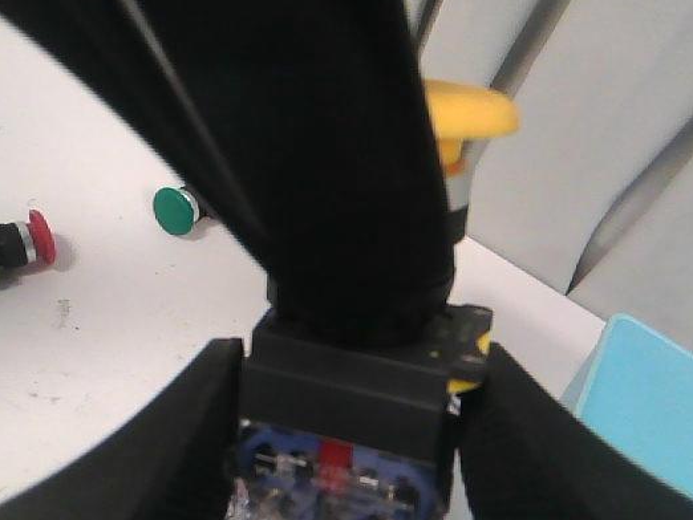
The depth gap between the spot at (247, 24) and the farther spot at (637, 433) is 15.7 inches.
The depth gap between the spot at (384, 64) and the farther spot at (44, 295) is 14.6 inches.
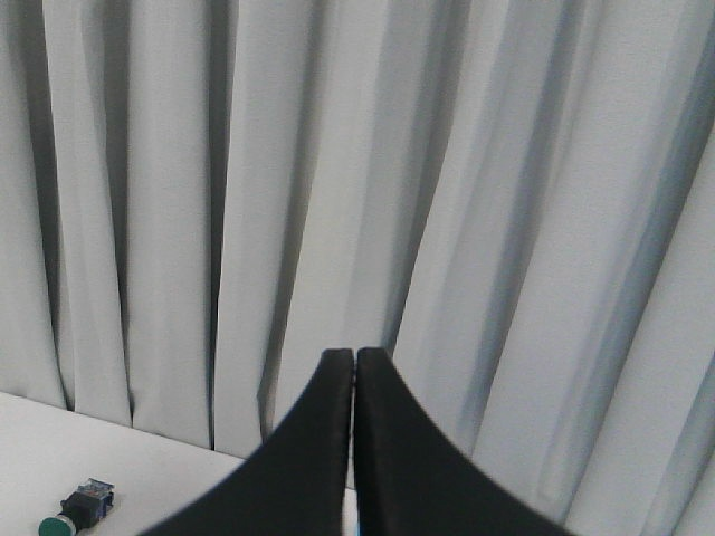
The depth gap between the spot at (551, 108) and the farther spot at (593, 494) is 3.3 inches.
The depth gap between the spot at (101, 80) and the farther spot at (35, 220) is 3.8 inches.
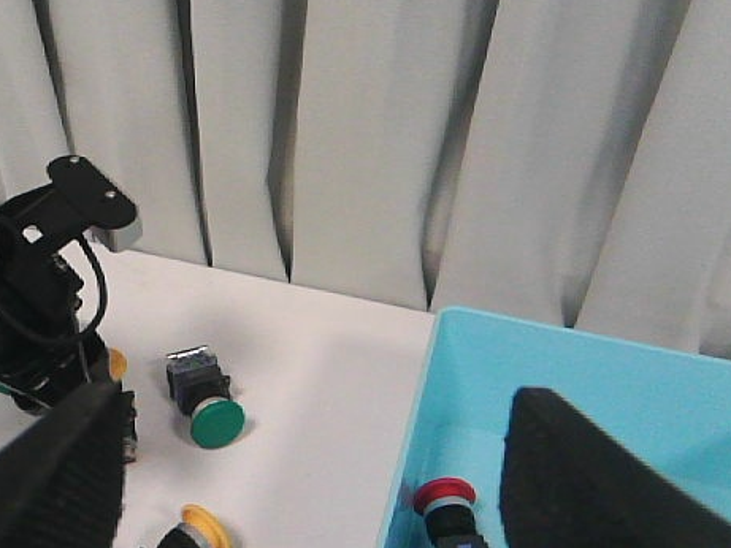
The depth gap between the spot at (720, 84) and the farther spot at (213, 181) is 5.7 inches.
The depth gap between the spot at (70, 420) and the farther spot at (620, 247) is 19.8 inches.
